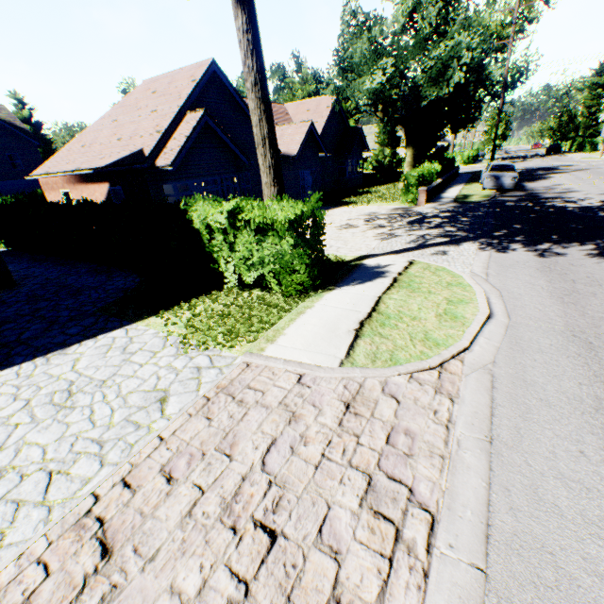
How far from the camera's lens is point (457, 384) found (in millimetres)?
4234

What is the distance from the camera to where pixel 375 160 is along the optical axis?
3259 cm

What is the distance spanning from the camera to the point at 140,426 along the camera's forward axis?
4055mm

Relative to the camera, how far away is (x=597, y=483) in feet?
9.48

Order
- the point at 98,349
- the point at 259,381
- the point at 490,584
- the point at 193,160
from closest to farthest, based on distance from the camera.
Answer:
the point at 490,584 → the point at 259,381 → the point at 98,349 → the point at 193,160

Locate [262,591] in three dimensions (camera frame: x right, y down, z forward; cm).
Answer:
(-30, 224, 234)

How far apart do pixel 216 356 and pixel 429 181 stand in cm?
1972

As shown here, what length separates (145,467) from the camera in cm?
346

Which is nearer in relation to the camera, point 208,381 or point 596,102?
point 208,381

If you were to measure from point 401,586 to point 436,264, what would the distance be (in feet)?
24.4

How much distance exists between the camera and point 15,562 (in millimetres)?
2713

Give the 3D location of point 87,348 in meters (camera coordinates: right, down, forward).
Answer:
(-4.27, 0.93, 6.01)

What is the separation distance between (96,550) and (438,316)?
5.77 meters

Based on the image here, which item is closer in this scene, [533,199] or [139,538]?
[139,538]

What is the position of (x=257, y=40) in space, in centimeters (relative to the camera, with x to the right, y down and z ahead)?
(-93, -544, 627)

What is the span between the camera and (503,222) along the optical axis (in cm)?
1236

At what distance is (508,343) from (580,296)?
277cm

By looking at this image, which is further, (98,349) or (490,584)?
(98,349)

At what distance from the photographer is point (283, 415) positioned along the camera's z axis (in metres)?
3.94

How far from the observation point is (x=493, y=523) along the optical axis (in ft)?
8.68

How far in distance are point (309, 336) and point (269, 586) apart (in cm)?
359

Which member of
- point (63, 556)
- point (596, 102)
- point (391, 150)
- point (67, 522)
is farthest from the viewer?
point (596, 102)

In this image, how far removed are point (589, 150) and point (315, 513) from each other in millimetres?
67222
